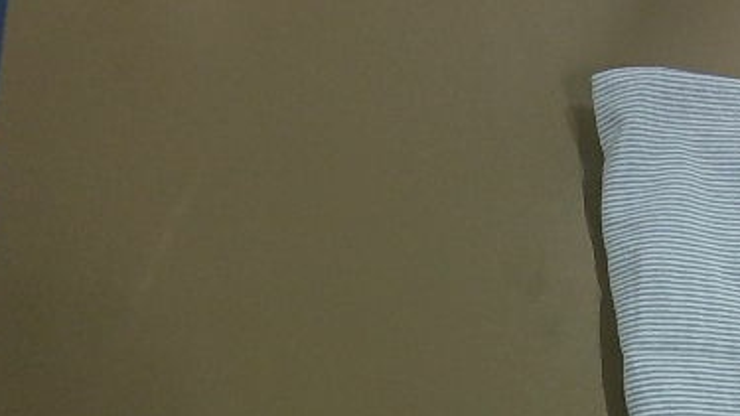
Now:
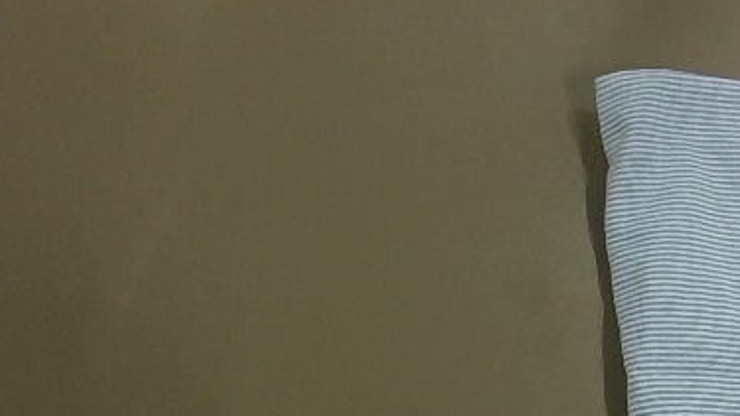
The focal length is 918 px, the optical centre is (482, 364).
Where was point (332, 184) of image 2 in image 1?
[342, 175]
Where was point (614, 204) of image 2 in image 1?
[610, 194]
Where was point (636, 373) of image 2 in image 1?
[632, 354]
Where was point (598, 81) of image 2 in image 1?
[595, 78]
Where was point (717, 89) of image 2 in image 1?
[707, 86]
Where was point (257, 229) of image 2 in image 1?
[271, 218]
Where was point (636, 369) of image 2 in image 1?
[632, 350]
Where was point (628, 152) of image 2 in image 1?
[623, 146]
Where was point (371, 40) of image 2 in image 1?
[378, 39]
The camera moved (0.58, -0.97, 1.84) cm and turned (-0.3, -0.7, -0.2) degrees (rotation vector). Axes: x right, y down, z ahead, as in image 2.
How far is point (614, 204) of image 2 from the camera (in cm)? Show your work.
In image 1: (610, 194)
Lens distortion: small
Without the rotation = (610, 194) rotated by (0.3, 0.7, 0.2) degrees = (622, 189)
Shift in y = 189 − 204 = -15 px
Pixels from centre = 189 − 364 = -175 px
Depth = (focal length × move down − pixels from centre × move ahead) / shift = (918 × (-0.97) − (-175) × 1.84) / (-15) = (-890.46 − (-322)) / (-15) = -568.46 / (-15) = 37.9 cm
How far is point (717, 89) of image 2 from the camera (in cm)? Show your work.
In image 1: (707, 86)
Lens distortion: small
Without the rotation = (707, 86) rotated by (0.3, 0.7, 0.2) degrees = (720, 81)
Shift in y = 81 − 89 = -8 px, too small to triangulate
Estimated depth ≈ 40.5 cm
